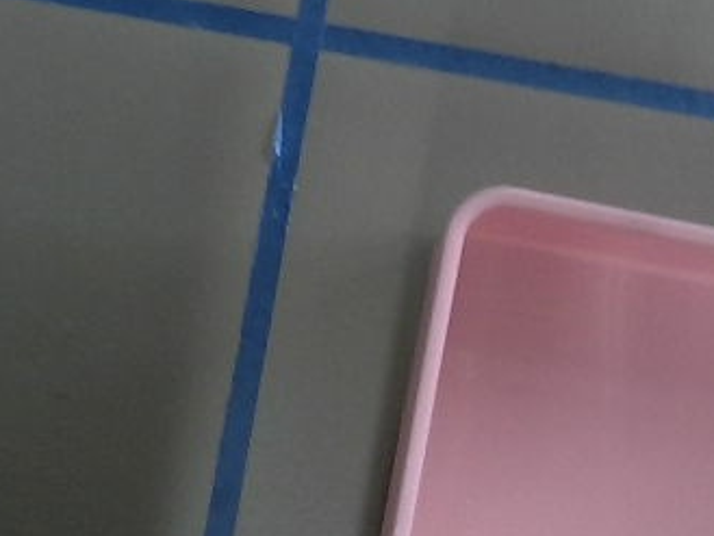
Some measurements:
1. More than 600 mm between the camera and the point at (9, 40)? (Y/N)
N
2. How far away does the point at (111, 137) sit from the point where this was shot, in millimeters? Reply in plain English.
The camera is separated from the point at (111, 137) by 349 mm.
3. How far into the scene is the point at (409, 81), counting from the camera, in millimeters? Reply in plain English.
The range from the camera to the point at (409, 81) is 351 mm.
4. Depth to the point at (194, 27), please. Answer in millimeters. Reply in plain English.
From the viewpoint of this photo, the point at (194, 27) is 348 mm away.
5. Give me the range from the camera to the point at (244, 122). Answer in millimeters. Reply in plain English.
The camera is separated from the point at (244, 122) by 350 mm.
